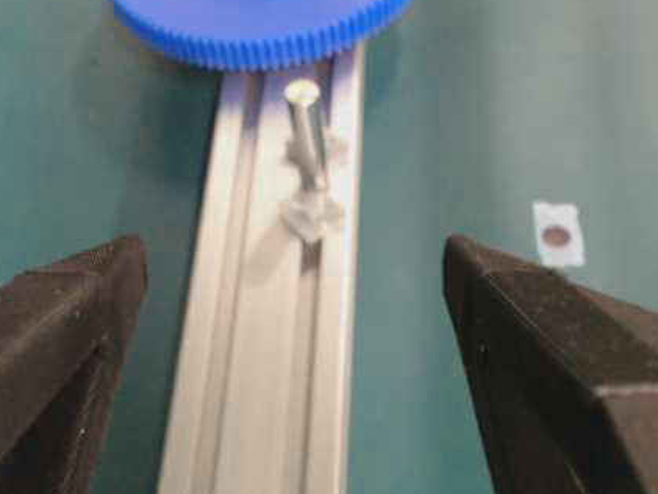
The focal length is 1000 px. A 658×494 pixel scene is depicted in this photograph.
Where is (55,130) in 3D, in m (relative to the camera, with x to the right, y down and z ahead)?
(-0.128, -0.055, 0.464)

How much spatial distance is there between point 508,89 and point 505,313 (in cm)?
34.0

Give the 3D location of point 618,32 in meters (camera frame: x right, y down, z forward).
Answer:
(0.138, -0.102, 0.472)

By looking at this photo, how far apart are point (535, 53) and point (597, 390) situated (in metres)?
0.389

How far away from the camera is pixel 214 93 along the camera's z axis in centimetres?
47.0

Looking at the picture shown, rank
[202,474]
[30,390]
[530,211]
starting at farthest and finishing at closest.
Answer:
1. [530,211]
2. [202,474]
3. [30,390]

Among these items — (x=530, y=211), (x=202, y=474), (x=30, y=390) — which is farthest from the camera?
(x=530, y=211)

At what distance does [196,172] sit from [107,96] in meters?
0.070

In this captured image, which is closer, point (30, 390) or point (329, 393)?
point (30, 390)

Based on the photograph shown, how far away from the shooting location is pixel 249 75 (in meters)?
0.439

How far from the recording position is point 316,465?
338 millimetres

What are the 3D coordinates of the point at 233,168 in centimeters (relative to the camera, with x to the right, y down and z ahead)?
(-3.9, -3.2, 40.6)

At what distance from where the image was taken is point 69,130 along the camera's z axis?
46.3cm

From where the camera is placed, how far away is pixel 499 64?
46.5 centimetres

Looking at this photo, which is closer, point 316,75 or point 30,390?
point 30,390

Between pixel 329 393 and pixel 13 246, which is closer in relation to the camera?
pixel 329 393

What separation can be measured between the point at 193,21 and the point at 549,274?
0.315 meters

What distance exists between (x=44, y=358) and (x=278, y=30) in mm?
316

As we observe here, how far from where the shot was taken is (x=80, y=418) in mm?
137

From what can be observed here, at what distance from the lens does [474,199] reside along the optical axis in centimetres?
41.9

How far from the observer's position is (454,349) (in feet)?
1.241

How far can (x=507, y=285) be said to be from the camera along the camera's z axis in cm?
13.4

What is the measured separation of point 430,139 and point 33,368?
34.1 cm
